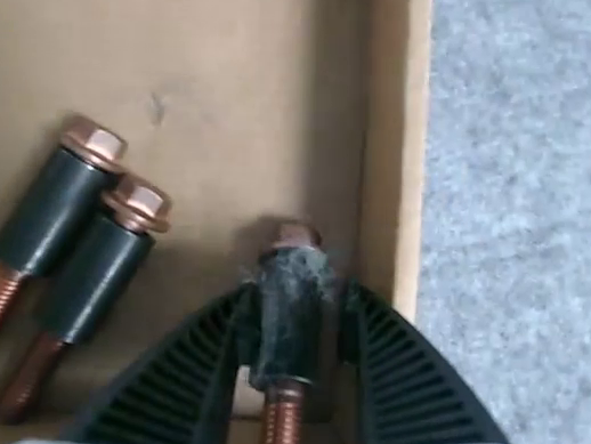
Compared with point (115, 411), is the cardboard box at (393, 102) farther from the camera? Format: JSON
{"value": true}
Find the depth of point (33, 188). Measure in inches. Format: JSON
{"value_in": 5.6}
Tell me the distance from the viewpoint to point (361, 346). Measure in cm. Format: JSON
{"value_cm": 10.4}
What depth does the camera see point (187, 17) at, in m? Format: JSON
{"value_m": 0.159}
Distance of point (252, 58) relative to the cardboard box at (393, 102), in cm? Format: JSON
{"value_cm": 5.3}
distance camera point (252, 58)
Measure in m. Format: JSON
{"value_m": 0.159}
